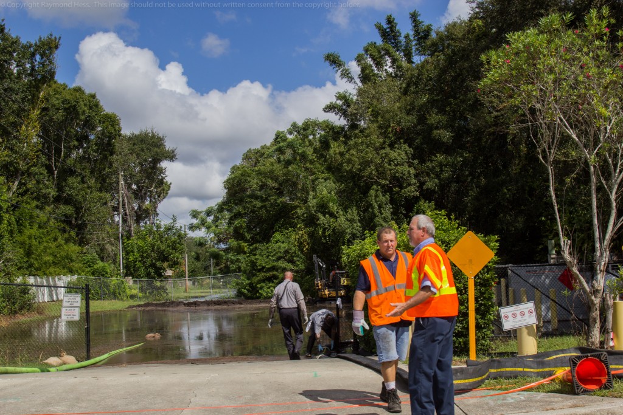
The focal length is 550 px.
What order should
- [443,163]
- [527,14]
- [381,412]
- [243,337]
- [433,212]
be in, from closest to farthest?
[381,412]
[433,212]
[243,337]
[527,14]
[443,163]

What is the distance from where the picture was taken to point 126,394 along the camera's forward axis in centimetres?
614

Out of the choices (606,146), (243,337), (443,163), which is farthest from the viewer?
(443,163)

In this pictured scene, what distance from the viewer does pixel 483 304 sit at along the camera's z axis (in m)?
8.48

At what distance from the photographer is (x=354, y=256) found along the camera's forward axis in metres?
10.0

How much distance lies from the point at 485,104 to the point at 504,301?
9.89 m

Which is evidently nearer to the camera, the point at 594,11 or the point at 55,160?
the point at 594,11

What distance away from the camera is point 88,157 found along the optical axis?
1928 inches

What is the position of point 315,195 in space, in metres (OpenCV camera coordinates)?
(0.22, -0.67, 30.42)

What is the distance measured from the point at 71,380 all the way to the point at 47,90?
40.9 metres

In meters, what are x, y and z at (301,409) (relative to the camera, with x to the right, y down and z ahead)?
(-0.10, 1.99, 5.39)

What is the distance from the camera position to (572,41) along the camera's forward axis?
961cm

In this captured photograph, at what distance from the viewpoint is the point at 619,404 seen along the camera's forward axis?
5086 mm

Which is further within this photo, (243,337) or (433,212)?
(243,337)

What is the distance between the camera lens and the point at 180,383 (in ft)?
22.3

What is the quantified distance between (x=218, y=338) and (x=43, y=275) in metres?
21.7

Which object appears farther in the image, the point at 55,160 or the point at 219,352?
the point at 55,160

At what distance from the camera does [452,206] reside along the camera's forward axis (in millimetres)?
25109

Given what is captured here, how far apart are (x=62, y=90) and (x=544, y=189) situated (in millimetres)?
38433

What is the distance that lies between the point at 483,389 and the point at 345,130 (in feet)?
91.4

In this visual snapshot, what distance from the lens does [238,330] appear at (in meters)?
17.4

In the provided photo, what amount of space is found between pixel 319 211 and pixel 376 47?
57.8ft

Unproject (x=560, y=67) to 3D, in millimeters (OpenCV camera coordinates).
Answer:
(4189, -2353, 9242)
